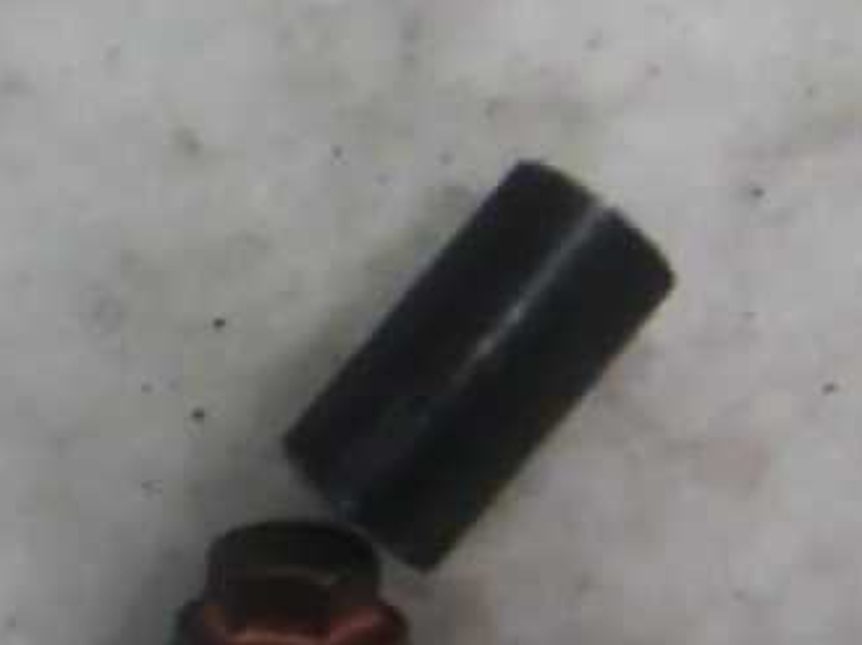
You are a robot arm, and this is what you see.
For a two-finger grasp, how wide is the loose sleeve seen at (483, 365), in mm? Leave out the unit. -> 17
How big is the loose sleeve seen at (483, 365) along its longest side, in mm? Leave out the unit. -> 34
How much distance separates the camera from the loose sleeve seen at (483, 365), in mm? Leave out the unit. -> 106
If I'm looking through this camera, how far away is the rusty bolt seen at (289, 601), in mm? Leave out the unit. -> 105
